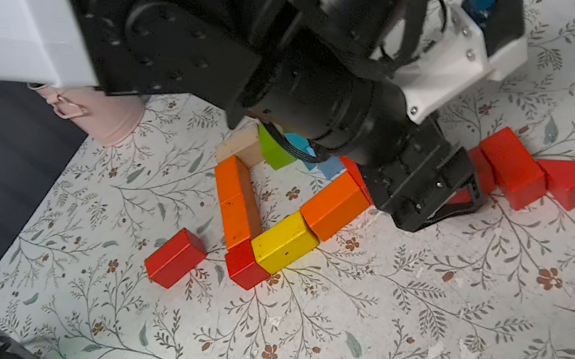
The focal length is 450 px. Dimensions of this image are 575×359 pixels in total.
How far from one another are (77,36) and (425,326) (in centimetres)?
28.3

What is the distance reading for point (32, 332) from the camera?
0.603 meters

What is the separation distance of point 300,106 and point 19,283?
0.578 m

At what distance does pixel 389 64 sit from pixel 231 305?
29.2 centimetres

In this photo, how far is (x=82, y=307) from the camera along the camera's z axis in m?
0.581

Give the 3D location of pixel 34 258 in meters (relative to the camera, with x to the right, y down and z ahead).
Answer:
(-0.345, 0.111, 0.693)

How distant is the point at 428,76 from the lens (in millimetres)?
300

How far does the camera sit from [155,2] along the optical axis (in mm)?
218

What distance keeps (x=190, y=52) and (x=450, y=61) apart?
0.163m

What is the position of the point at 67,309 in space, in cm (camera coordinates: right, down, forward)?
(-26.4, 15.5, 59.2)

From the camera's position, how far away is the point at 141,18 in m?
0.221

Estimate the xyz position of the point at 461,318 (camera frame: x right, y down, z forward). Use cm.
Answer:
(13.9, 10.2, 32.6)

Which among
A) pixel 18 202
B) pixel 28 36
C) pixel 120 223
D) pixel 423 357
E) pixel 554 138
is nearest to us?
pixel 28 36

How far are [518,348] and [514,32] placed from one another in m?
0.204

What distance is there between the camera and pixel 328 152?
301mm

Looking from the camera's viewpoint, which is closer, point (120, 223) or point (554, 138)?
point (554, 138)

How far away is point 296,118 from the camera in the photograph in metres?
0.275

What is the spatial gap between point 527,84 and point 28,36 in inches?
15.47

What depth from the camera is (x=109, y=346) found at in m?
0.518

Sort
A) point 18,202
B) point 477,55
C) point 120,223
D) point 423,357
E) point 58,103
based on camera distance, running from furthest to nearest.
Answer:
point 18,202
point 58,103
point 120,223
point 423,357
point 477,55

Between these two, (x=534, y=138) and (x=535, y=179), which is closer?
(x=535, y=179)

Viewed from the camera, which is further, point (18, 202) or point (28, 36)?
point (18, 202)

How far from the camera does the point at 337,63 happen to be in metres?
0.271
